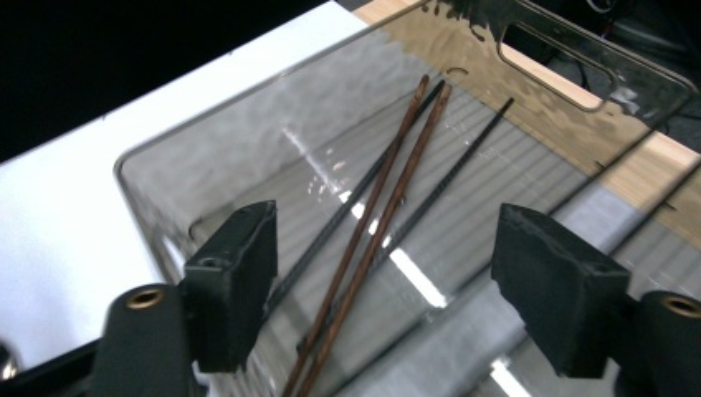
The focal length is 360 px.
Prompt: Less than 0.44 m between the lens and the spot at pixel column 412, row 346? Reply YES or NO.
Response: YES.

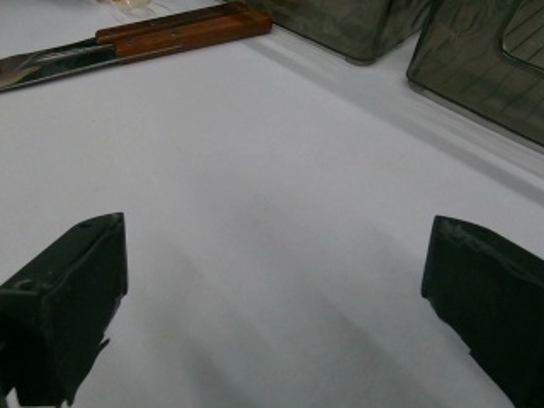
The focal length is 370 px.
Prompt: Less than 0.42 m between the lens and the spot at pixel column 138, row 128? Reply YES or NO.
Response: YES.

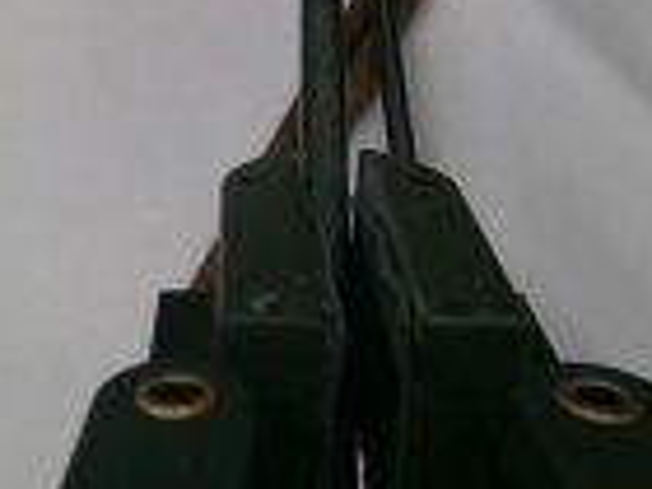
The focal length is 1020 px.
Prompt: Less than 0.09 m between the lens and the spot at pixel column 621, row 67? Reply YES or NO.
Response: NO.

